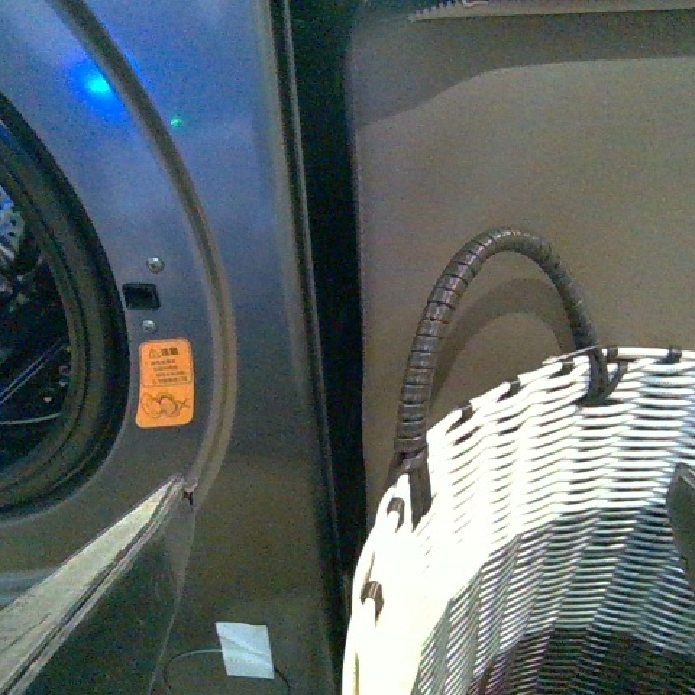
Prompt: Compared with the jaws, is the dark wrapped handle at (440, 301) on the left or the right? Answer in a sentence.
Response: To reach the dark wrapped handle at (440, 301), the hand has to go right.

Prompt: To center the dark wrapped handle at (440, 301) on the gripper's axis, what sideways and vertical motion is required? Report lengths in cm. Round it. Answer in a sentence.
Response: To center the dark wrapped handle at (440, 301) on the tool axis, the gripper moves 2 cm right and 3 cm down.

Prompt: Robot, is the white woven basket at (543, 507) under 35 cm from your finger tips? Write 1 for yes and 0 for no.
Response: 1

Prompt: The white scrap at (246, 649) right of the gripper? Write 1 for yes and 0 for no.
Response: 0

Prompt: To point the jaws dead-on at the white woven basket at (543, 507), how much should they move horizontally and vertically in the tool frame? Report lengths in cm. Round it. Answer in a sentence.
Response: The in-plane displacement from the gripper axis to the white woven basket at (543, 507) amounts to 10 cm right and 18 cm down.

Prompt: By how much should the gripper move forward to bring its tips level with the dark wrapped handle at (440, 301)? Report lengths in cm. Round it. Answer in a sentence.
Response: Along the tool axis, the dark wrapped handle at (440, 301) sits beyond the tool tip by 13 cm.

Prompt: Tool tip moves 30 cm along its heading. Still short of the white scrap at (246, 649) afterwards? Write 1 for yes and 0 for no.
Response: 0

